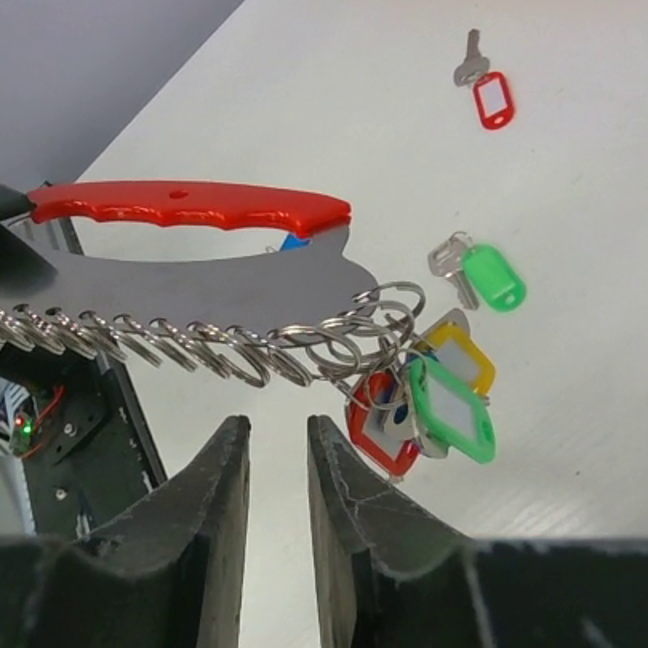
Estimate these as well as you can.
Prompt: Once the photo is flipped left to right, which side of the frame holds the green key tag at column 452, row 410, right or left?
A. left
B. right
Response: A. left

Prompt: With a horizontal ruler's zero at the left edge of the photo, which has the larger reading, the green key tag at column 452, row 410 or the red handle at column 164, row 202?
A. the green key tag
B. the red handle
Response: A. the green key tag

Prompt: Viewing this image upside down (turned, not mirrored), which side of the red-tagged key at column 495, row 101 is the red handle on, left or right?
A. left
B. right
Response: B. right

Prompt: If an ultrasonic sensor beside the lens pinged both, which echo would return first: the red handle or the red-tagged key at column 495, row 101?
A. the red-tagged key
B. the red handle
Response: B. the red handle

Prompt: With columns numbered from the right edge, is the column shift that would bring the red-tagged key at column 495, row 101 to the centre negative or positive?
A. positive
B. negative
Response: A. positive

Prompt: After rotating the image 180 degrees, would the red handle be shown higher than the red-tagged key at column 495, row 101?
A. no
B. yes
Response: B. yes

